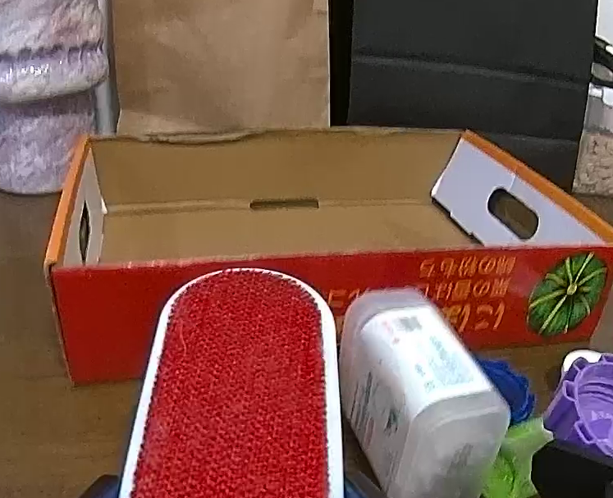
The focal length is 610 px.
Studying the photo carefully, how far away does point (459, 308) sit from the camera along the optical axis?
1.079 feet

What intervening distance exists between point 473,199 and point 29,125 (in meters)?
0.390

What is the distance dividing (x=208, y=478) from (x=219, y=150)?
38.7 centimetres

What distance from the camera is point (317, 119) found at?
22.69 inches

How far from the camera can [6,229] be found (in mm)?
464

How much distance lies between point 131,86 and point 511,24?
368mm

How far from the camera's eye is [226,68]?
0.550m

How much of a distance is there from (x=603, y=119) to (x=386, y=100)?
0.254 metres

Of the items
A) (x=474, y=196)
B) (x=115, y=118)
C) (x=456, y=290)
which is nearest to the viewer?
(x=456, y=290)

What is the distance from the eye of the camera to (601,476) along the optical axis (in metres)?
0.129

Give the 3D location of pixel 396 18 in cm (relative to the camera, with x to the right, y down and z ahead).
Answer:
(8.4, -20.8, 52.1)

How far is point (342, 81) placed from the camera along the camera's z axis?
55.7 centimetres

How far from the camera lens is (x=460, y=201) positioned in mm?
514

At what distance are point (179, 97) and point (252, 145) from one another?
0.119m

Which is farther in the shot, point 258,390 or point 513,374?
point 513,374

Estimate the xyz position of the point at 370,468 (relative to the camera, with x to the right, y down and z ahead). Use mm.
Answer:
(30, 96, 258)

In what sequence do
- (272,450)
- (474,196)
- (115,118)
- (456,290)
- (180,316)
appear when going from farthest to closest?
(115,118) → (474,196) → (456,290) → (180,316) → (272,450)

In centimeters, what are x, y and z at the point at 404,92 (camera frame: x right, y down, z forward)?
(9.1, -14.5, 54.9)

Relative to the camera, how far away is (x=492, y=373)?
0.298 metres

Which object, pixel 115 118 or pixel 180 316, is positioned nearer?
pixel 180 316

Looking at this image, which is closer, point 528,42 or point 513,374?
point 513,374

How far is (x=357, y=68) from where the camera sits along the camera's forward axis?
1.744ft

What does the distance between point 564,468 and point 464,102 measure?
1.542ft
